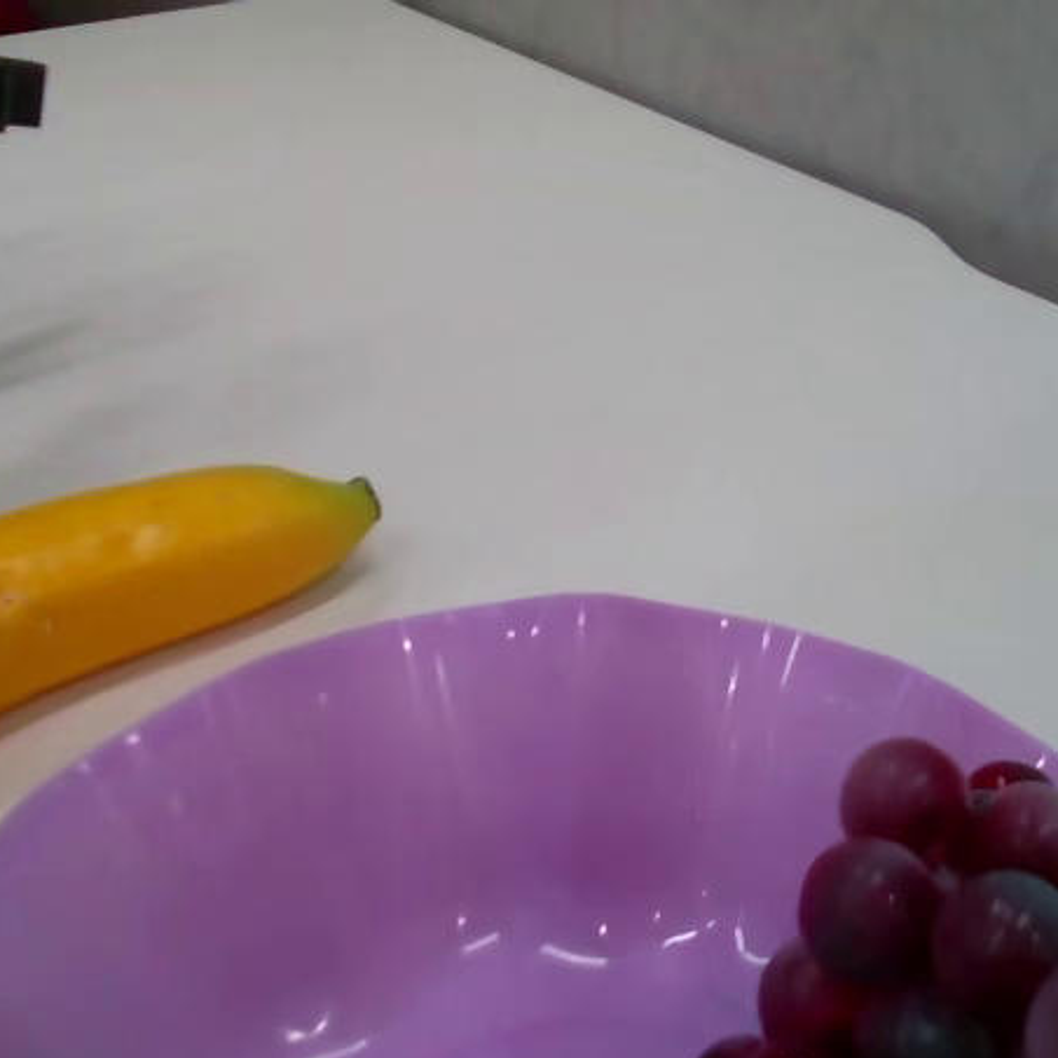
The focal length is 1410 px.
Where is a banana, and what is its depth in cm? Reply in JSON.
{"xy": [115, 576], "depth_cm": 32.4}
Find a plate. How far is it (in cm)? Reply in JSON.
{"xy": [420, 822], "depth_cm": 28.5}
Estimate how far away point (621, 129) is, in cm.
72.3
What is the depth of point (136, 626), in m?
0.331
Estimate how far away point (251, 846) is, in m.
0.265
